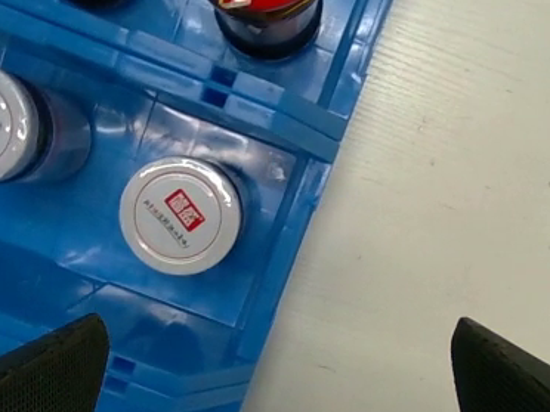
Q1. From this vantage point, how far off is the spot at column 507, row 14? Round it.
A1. 38 cm.

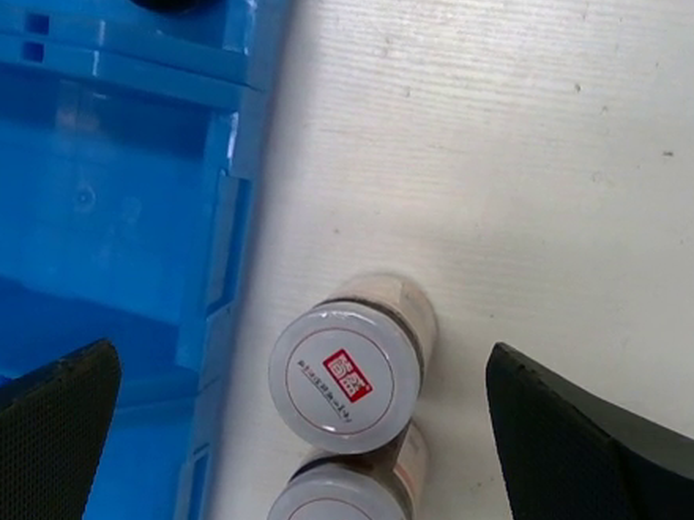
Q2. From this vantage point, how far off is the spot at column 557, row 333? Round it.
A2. 32 cm.

